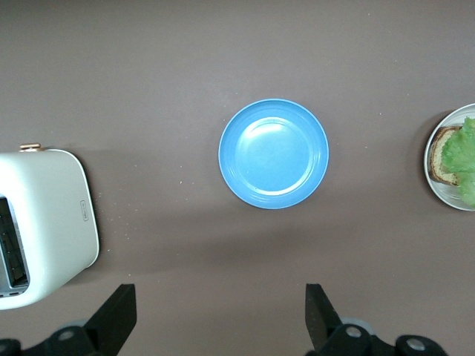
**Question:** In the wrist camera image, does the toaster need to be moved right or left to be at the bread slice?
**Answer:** right

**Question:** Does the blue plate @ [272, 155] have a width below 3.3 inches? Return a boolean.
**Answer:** false

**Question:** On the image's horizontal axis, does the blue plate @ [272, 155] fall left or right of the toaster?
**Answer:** right

